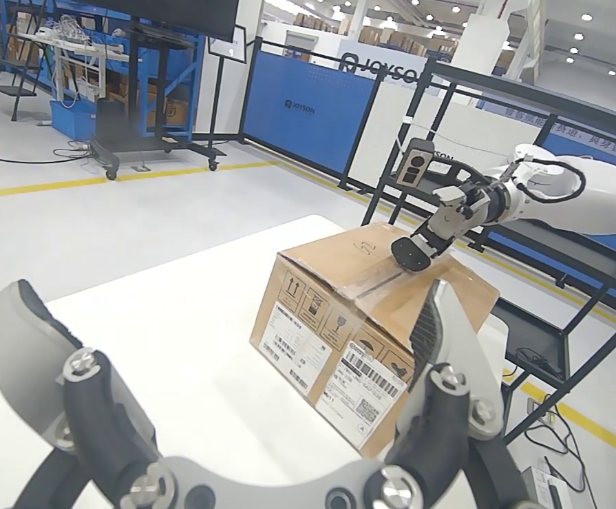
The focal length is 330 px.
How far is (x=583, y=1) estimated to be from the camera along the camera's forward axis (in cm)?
462.3

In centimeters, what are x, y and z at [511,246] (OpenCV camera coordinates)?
(178.8, -7.1, 306.2)

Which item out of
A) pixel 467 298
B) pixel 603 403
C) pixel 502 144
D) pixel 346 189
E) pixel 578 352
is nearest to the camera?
pixel 467 298

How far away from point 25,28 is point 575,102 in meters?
4.42

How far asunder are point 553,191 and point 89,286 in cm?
155.1

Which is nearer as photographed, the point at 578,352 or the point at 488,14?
the point at 578,352

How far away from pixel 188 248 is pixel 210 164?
1.42 metres

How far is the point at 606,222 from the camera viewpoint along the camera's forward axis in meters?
0.47

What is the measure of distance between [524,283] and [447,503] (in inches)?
111.25

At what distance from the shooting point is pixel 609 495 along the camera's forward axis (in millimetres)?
1202

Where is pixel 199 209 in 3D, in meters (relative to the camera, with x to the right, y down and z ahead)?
(-0.758, -0.314, 2.252)

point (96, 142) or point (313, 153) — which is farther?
point (313, 153)

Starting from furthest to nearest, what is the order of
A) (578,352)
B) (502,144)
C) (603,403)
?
(502,144) > (578,352) > (603,403)

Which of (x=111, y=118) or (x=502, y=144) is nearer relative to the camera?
(x=111, y=118)

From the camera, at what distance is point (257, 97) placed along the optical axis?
386.0 cm

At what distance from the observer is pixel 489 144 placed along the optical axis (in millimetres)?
2872

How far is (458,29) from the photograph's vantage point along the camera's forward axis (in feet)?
17.10

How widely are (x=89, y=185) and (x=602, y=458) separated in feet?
10.12

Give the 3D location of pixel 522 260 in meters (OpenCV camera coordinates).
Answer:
(1.897, 0.050, 3.076)

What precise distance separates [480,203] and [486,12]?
496.5cm

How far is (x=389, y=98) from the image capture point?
3.15m

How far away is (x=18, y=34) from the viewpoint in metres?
2.70

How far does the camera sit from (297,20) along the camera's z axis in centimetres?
464.3
